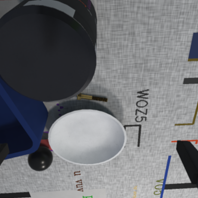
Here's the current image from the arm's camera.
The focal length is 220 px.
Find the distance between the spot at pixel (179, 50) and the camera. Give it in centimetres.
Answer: About 26.7 centimetres from the camera.
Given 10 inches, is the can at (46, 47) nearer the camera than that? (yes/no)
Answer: Yes.
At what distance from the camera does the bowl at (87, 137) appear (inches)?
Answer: 13.6 inches, roughly.
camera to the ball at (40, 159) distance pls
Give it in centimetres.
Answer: 33.3 centimetres, roughly.
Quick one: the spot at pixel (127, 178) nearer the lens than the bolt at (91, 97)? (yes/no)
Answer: No.
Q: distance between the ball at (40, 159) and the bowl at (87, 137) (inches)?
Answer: It's about 3.0 inches.
